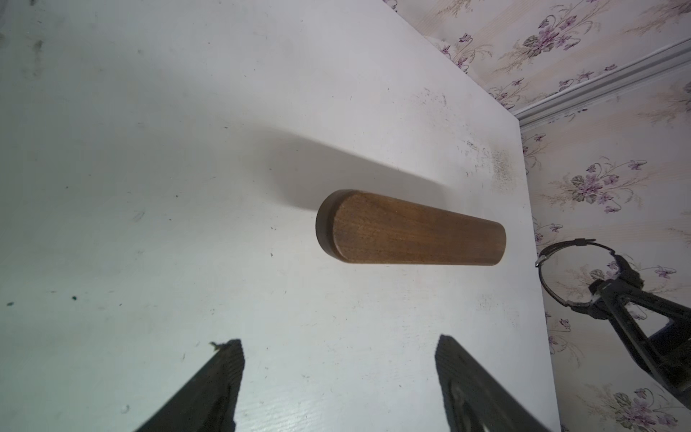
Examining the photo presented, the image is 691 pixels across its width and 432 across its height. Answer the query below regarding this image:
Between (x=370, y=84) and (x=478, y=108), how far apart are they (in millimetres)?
320

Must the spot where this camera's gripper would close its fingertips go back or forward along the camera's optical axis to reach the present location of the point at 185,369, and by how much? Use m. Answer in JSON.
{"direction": "forward", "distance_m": 0.072}

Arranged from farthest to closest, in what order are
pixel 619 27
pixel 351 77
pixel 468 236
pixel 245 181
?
pixel 619 27 > pixel 351 77 > pixel 468 236 > pixel 245 181

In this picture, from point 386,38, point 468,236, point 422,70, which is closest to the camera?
point 468,236

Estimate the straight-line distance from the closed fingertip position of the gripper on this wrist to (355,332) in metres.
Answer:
0.170

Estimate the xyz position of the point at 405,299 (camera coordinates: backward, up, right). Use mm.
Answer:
(-300, -100, 79)

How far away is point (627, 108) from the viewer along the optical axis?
544 mm

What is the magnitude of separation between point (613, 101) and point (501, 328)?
22.50 inches

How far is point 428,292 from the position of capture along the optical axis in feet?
1.076

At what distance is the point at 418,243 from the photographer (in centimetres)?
20.3

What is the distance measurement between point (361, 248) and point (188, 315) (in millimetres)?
131

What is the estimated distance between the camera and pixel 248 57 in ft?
0.752

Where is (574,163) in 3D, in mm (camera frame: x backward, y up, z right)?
(-605, 115, 583)

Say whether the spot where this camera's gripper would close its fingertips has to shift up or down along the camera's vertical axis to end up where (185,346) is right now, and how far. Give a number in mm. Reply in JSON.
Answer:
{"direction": "down", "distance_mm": 37}

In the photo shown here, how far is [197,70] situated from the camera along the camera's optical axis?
20.1 cm

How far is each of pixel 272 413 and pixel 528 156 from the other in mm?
821

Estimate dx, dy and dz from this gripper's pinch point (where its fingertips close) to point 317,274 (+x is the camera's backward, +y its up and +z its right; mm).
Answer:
(-141, -5, -24)

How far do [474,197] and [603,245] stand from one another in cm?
37.8

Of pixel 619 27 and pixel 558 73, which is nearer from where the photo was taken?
pixel 619 27

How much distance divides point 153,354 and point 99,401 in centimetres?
3.1

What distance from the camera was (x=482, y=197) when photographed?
46.0 centimetres

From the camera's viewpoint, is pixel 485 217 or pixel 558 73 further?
pixel 558 73

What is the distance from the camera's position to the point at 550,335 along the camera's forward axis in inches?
23.65

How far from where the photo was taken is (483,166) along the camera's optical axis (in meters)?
0.482

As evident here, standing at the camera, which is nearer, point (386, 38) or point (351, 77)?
point (351, 77)

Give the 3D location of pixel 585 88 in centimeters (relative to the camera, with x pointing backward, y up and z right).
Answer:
(-58.0, 28.0, 58.6)

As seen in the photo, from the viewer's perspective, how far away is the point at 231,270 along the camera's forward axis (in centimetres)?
19.3
